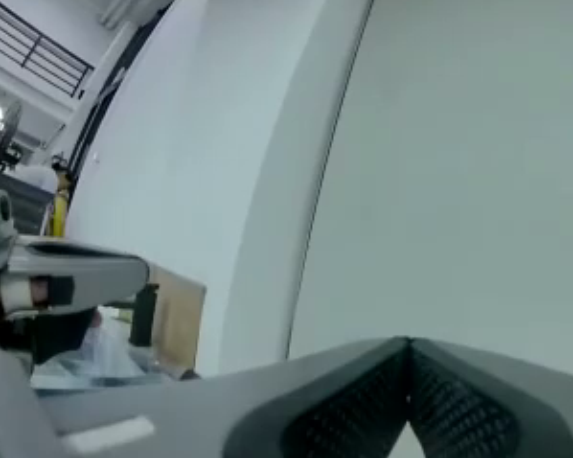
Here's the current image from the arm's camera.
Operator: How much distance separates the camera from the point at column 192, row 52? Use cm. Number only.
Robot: 155.5
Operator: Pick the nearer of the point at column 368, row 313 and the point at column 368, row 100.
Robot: point at column 368, row 313
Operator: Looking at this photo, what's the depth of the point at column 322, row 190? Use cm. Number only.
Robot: 89.1
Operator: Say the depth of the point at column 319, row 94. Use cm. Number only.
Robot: 88.7
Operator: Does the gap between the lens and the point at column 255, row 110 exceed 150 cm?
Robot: No.
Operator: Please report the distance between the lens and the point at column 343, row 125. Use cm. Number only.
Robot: 90.2
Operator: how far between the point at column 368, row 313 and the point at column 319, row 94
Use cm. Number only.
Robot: 67.5
